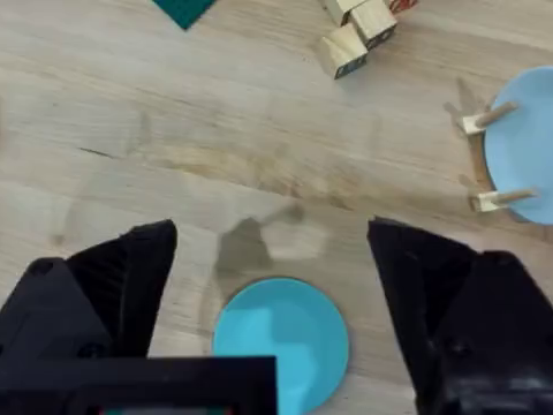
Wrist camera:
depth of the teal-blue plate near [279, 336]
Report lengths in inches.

14.2 inches, roughly.

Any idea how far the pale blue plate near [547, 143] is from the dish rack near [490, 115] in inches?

About 1.9 inches.

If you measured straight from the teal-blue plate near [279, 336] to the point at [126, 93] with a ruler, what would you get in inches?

The distance is about 10.1 inches.

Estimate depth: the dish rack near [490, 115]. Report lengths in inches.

The depth is 13.3 inches.

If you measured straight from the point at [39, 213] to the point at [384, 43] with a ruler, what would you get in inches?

About 13.7 inches apart.

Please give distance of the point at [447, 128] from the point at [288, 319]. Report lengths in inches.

Straight line: 8.7 inches.

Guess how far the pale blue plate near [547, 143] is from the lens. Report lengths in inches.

About 12.0 inches.

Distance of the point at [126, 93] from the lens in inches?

15.0 inches, roughly.

